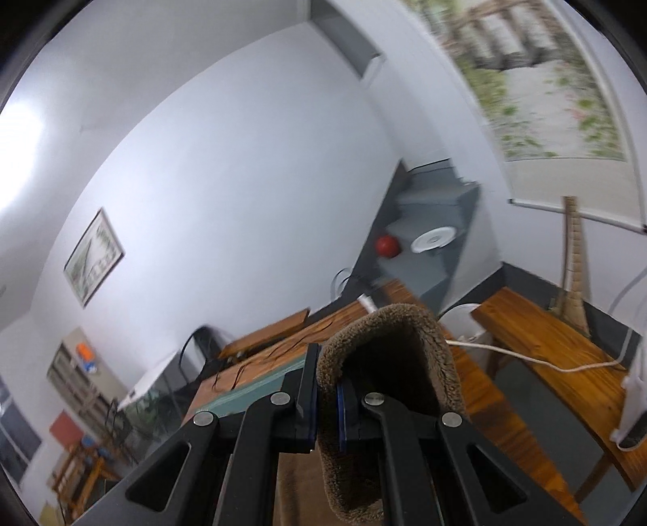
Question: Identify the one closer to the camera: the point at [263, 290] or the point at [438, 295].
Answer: The point at [438, 295]

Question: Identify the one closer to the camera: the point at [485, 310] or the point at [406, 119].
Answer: The point at [485, 310]

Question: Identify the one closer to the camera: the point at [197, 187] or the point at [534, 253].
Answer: The point at [534, 253]

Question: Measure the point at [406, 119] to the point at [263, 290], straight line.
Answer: About 1.85 meters

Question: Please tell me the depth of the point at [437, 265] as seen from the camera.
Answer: About 1.45 meters

